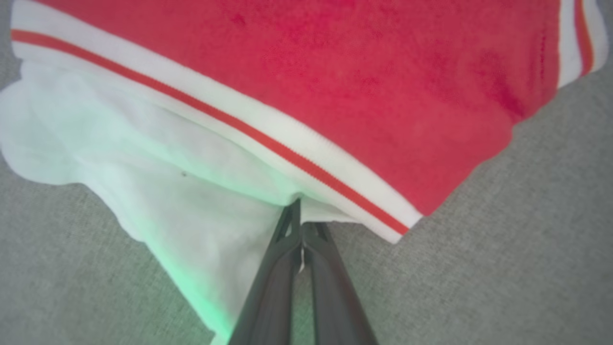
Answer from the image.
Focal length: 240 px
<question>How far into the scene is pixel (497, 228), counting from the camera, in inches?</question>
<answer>3.6 in.</answer>
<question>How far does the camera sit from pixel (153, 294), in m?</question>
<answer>0.107 m.</answer>
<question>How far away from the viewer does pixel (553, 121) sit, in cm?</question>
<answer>8.8 cm.</answer>
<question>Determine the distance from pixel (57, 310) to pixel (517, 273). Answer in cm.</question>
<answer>22.3 cm.</answer>
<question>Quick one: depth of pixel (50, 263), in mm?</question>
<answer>119 mm.</answer>
